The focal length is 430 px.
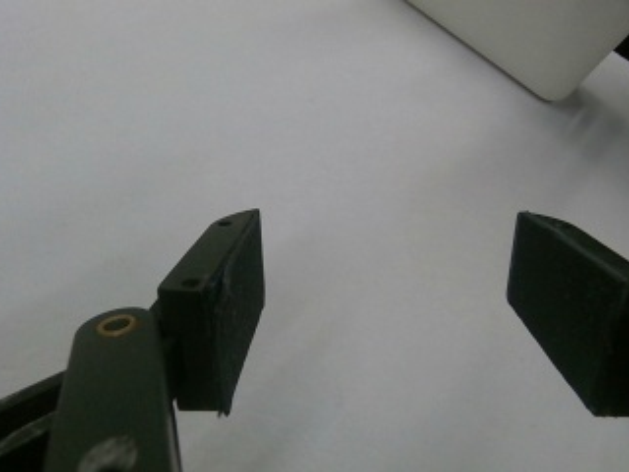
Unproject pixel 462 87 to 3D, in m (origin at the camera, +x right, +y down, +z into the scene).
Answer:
(0.115, -0.115, 0.323)

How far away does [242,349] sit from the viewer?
0.298ft

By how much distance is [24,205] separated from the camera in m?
0.177

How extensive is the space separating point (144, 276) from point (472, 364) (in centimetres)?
14.6

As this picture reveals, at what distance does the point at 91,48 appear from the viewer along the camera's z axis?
0.238m

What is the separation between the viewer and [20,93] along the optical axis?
0.683 feet

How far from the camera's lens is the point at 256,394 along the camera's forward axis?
0.159m

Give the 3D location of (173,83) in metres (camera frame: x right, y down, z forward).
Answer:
(-0.077, -0.084, 0.240)

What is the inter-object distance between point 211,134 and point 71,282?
0.328ft

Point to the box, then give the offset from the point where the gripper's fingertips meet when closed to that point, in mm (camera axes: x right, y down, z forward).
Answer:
[527, 38], offset (150, -158, 212)

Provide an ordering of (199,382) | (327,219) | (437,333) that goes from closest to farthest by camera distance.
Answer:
(199,382), (437,333), (327,219)

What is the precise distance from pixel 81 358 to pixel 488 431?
0.164 m

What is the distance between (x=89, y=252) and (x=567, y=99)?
15.19 inches

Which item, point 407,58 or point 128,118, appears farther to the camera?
point 407,58

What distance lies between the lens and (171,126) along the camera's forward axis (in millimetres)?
222

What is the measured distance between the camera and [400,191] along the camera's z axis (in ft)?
0.785

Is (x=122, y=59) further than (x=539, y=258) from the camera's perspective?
Yes

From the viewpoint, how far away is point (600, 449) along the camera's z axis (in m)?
0.181
